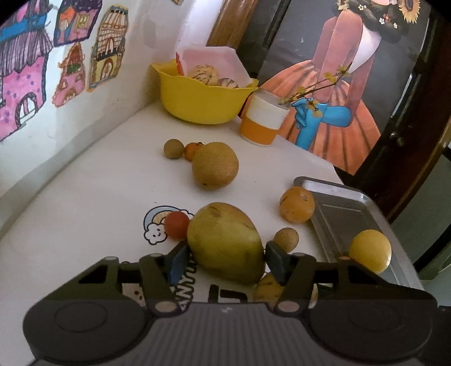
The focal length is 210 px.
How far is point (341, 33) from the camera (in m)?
0.49
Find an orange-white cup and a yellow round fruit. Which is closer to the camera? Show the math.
Orange-white cup: at (265, 116), depth ≈ 38.1 cm
Yellow round fruit: at (370, 248), depth ≈ 19.8 cm
Comparison: 19.8 < 38.1
Closer: yellow round fruit
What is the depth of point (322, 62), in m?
0.58
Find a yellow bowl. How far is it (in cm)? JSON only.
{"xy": [188, 99], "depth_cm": 33.0}
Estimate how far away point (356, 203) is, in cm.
35.5
